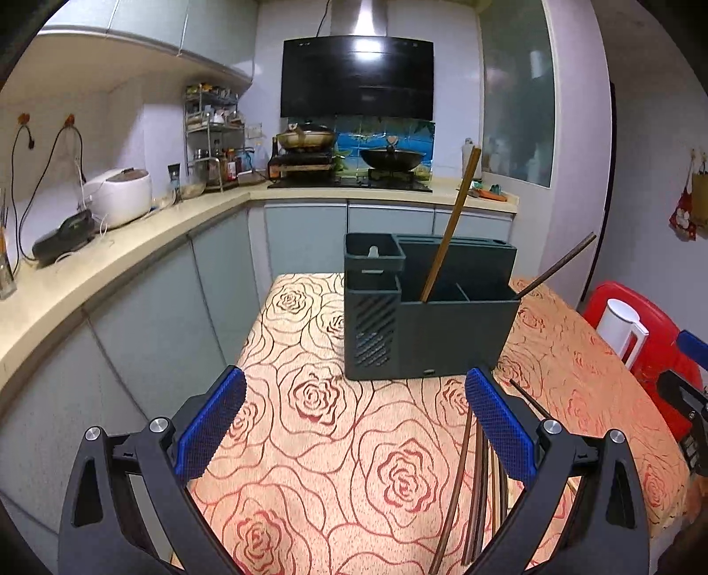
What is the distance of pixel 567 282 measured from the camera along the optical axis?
0.89 metres

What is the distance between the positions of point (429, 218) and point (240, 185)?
96.9 centimetres

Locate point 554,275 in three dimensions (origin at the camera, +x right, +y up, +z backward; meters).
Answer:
(0.807, 0.073, -0.877)

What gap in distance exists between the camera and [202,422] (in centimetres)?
7.0

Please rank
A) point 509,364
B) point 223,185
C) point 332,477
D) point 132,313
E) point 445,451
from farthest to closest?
point 223,185 > point 132,313 > point 509,364 > point 445,451 > point 332,477

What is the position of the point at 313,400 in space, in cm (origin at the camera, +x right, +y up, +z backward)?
(-4.6, -12.4, -29.8)

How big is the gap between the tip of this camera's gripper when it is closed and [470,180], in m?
0.15

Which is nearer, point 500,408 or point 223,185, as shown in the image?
point 500,408

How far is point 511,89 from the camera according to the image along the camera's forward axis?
0.87 metres

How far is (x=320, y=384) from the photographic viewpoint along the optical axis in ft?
1.05

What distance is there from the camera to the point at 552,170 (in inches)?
28.62

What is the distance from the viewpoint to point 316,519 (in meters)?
0.17

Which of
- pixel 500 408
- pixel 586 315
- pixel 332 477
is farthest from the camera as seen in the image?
pixel 586 315

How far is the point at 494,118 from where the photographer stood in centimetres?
113.2

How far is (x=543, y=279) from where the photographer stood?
258 millimetres

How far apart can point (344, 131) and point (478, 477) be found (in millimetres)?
1651

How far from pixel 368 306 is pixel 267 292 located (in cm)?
112.6

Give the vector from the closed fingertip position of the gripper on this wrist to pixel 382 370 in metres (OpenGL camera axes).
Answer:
(0.036, -0.059, -0.189)

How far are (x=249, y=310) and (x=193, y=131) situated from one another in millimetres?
952

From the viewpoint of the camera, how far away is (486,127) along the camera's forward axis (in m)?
1.24

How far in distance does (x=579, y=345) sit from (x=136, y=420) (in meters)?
0.96

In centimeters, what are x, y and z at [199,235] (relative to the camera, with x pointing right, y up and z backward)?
(-48.9, 18.6, -75.7)

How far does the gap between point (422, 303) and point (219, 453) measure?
0.869 ft

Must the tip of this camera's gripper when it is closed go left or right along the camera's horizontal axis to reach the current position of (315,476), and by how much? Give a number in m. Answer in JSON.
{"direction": "left", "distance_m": 0.036}

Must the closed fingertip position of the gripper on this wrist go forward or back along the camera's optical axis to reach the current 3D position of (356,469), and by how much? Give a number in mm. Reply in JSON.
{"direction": "forward", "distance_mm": 91}

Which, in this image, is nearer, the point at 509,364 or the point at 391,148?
the point at 509,364

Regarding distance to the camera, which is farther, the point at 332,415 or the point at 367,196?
the point at 367,196
